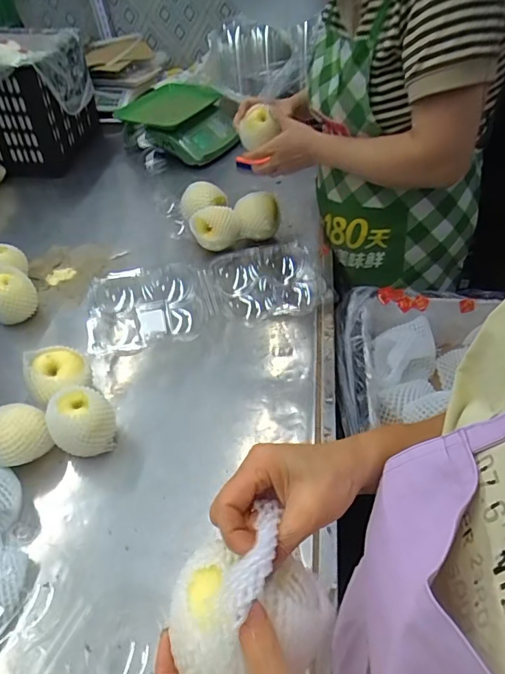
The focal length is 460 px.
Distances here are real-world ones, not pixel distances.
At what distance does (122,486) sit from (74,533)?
7.9 centimetres

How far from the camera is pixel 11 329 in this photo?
85.9cm

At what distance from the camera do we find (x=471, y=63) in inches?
21.12

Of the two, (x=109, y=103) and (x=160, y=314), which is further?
(x=109, y=103)

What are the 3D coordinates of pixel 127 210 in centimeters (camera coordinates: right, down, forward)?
(-34.2, -34.5, 125.0)

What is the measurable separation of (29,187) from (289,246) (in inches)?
34.17

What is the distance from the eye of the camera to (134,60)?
1.656m

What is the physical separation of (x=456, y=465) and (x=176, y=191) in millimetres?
1103

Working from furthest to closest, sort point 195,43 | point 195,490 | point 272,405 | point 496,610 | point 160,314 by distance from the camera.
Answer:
point 195,43 > point 160,314 > point 272,405 > point 195,490 > point 496,610

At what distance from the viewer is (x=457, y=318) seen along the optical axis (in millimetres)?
796

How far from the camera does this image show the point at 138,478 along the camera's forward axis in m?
0.628

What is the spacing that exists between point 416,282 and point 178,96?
100.1 centimetres

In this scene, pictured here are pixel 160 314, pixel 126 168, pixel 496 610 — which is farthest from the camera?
pixel 126 168

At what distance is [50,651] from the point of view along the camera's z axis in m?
0.439

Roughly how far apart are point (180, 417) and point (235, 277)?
307 millimetres

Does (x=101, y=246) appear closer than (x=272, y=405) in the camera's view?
No

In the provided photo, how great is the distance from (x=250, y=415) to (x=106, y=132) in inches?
49.99

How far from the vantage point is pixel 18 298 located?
0.835 metres

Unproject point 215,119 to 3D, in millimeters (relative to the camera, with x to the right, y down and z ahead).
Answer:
(-109, -644, 1358)

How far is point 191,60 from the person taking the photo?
76.72 inches

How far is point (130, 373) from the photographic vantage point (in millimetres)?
767

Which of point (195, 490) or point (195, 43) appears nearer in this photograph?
point (195, 490)

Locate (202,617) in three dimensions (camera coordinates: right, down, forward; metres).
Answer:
(-0.029, 0.164, 0.267)
